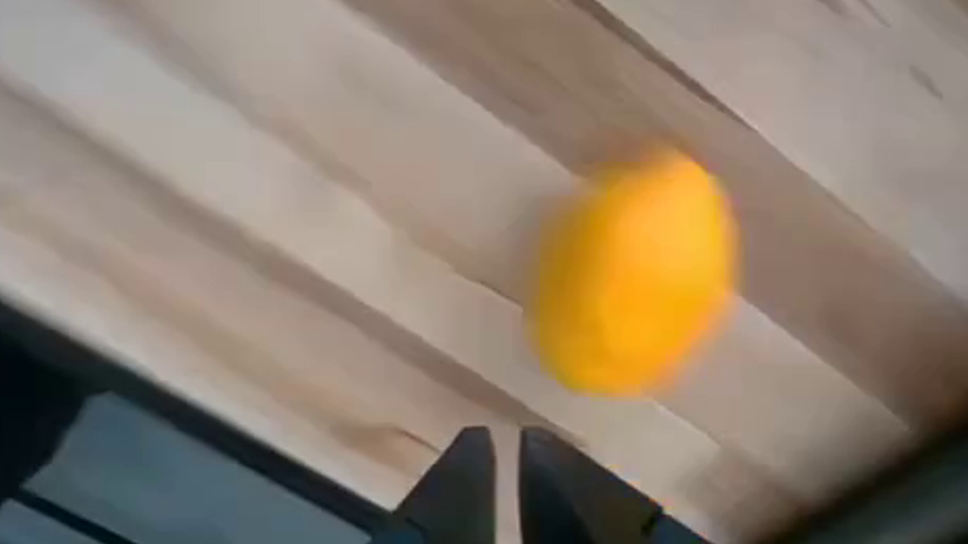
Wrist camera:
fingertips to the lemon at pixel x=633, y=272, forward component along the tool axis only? about 9.6 centimeters
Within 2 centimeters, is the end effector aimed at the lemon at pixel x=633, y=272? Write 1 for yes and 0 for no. 0
